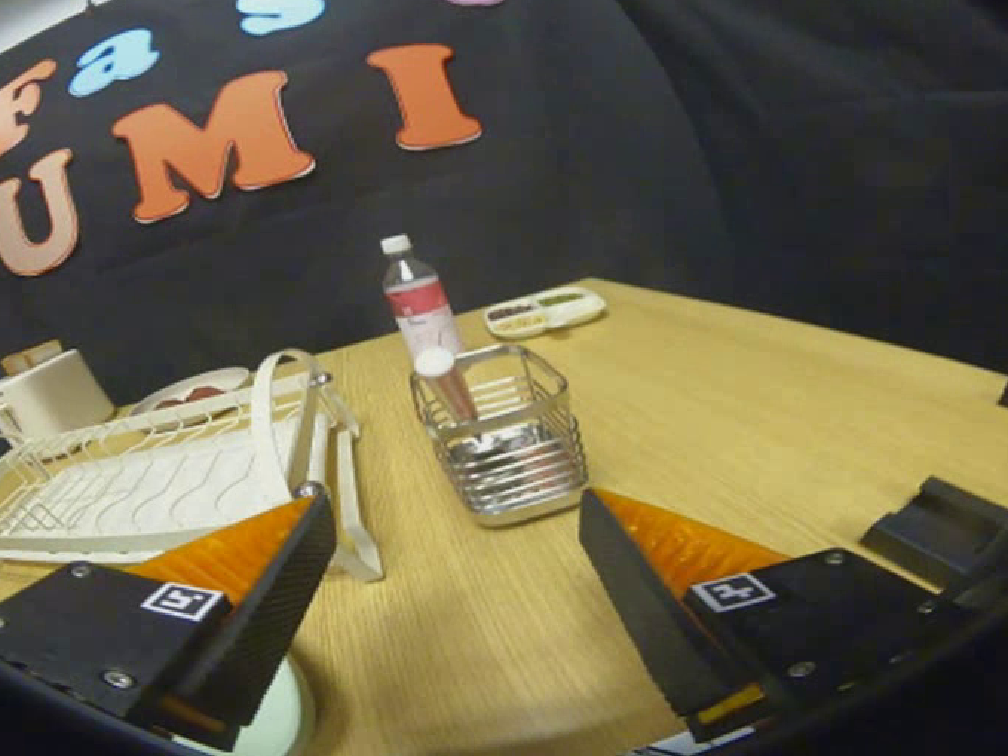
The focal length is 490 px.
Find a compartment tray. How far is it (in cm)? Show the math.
Pixel: (545, 311)
Edge pixels: (488, 327), (603, 298)
Apparent span = √((603 - 488)² + (327 - 298)²) = 119 px
Real span ≈ 15.8 cm
Distance = focal length × real span / apparent span = 490 × 15.8 / 119 = 65.1 cm
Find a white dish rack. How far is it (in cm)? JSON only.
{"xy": [129, 481], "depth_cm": 41.8}
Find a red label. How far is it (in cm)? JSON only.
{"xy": [417, 300], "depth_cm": 50.1}
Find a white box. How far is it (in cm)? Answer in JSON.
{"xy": [48, 395], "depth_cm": 53.5}
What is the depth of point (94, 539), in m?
0.237
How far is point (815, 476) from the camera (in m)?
0.193
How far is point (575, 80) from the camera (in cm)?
77.1
